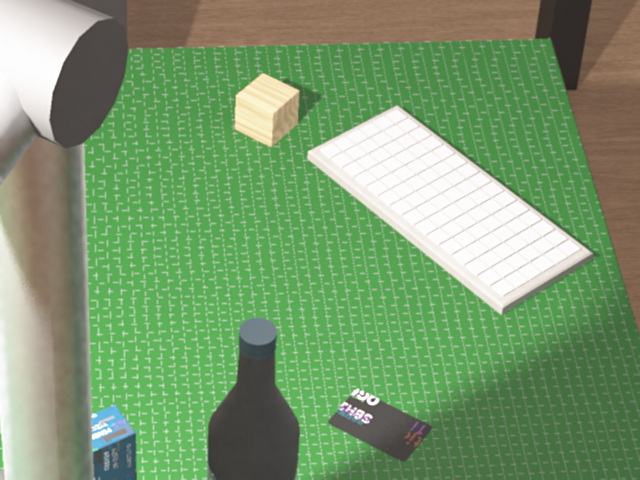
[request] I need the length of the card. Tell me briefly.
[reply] In the real world, the longest dimension of the card is about 0.08 m.
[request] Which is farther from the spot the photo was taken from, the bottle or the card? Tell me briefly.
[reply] Depth comparison of the bottle and the card: the farther is the card.
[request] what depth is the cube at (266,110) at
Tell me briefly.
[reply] The cube at (266,110) has a depth from the camera of 2.22 m.
